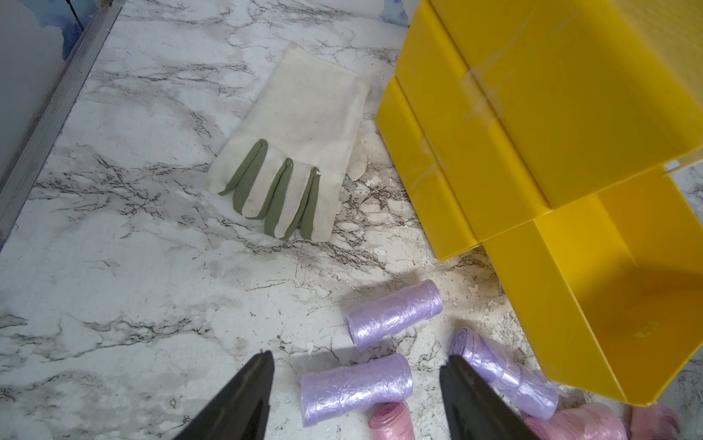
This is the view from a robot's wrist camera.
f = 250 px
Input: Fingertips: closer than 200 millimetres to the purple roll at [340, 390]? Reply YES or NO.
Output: YES.
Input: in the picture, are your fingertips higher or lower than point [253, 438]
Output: Higher.
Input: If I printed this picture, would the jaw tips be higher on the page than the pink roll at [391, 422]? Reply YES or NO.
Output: YES.
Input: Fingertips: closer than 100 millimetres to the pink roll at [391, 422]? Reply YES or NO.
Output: NO.
